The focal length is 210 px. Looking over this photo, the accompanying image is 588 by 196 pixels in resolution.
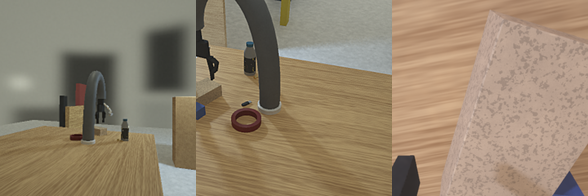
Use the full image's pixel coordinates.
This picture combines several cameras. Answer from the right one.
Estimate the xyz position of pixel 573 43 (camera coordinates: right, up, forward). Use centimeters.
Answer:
(4.0, 2.6, 10.4)

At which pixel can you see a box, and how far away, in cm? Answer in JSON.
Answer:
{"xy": [523, 123], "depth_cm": 12.2}

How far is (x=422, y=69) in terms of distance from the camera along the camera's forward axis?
5.99 inches

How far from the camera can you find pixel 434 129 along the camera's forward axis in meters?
0.18

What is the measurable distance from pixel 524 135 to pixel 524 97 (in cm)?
2.6

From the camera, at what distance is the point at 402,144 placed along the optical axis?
0.596 feet

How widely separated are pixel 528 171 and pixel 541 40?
3.46 inches

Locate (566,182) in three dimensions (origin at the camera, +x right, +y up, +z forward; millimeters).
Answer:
(70, -77, 192)

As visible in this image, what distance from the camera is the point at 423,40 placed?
14.3 cm

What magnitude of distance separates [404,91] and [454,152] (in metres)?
0.06

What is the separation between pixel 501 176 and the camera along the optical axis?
141mm

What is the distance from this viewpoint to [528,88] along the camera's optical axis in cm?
11.2

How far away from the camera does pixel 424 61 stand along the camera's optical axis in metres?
0.15

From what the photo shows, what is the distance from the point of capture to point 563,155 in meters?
0.14

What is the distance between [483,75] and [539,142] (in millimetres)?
57
